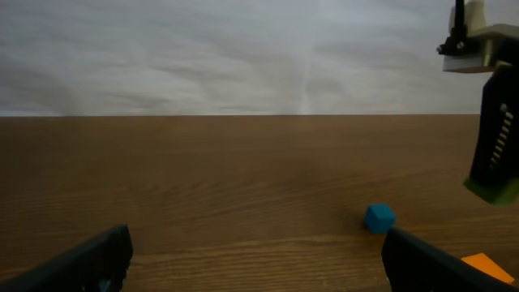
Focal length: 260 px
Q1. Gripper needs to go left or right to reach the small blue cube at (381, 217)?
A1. right

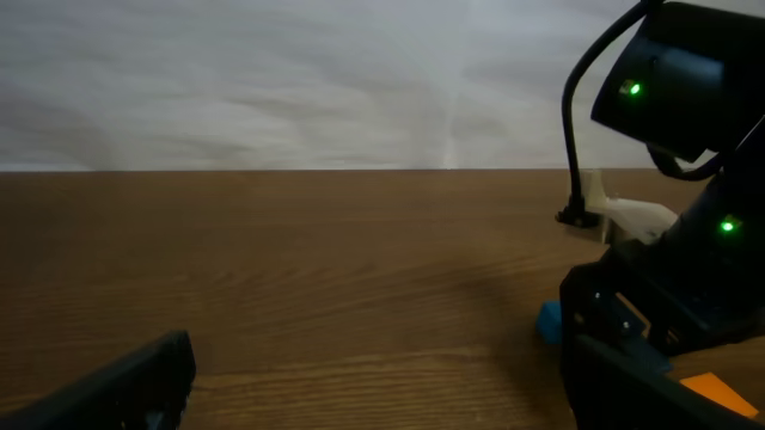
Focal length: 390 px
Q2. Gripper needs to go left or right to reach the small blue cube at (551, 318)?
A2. right

